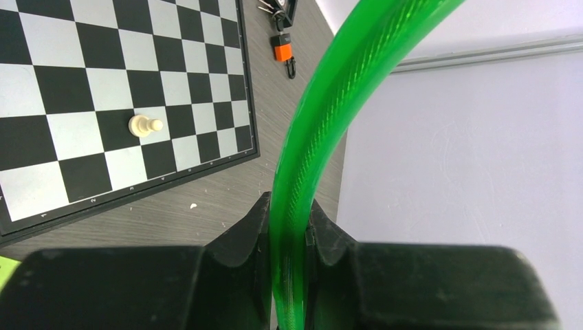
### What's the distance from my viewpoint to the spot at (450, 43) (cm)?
roughly 77.8 centimeters

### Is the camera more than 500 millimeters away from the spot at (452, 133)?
yes

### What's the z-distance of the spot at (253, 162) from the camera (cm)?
roughly 48.1 centimeters

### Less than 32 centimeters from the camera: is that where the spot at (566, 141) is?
no

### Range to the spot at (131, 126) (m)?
roughly 0.273 meters

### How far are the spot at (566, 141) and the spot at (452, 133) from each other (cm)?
roughly 23.0 centimeters

